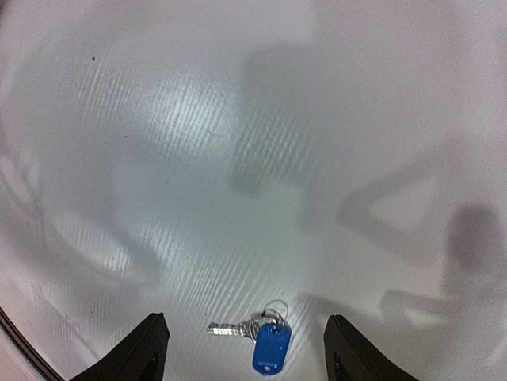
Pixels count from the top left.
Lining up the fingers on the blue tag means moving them 1.7 cm right and 6.7 cm down.
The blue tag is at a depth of 15.9 cm.
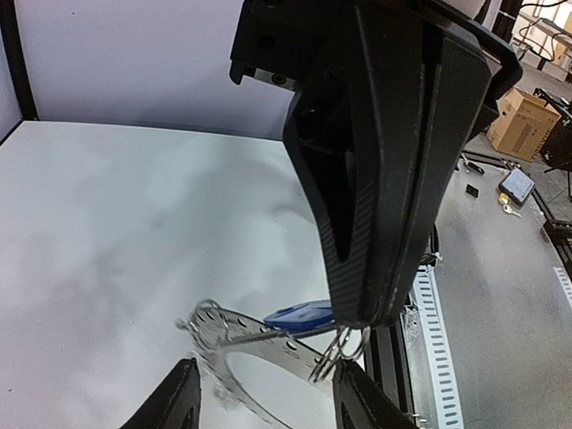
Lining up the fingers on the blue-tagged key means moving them 1.7 cm right and 0.5 cm up.
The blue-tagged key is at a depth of 11.0 cm.
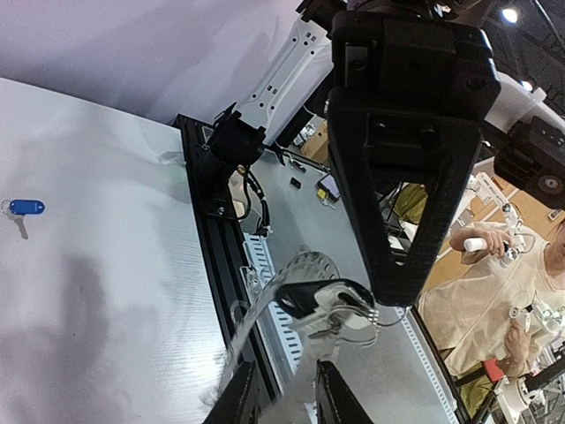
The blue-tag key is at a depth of 28.2 cm.
